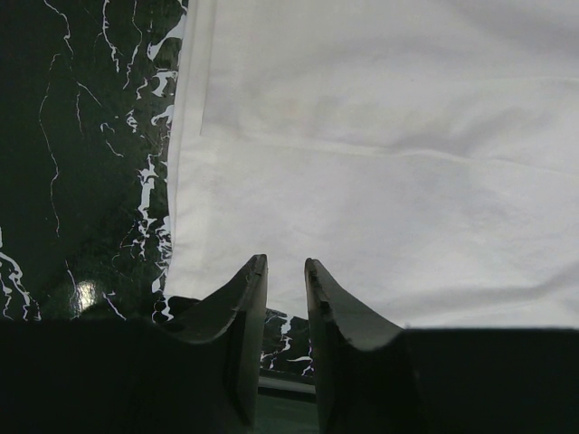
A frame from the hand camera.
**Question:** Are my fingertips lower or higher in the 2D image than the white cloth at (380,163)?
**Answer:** lower

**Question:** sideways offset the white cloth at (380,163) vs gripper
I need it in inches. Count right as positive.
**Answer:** +2.3

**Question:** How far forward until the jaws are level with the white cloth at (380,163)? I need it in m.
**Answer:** 0.089

